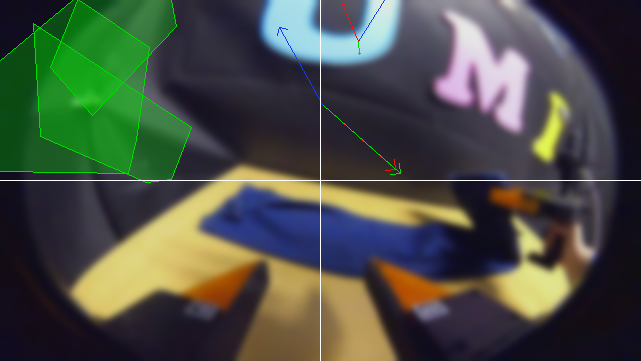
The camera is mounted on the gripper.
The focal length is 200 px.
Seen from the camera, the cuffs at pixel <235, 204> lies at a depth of 318 mm.
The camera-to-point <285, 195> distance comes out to 474 mm.
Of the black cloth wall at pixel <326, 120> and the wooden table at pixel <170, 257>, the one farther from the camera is the black cloth wall.
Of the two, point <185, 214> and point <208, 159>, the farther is point <208, 159>.
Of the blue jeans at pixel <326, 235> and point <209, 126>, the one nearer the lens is the blue jeans at pixel <326, 235>.
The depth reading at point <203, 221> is 313 mm.
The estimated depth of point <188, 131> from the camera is 473 mm.
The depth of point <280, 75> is 376 mm.
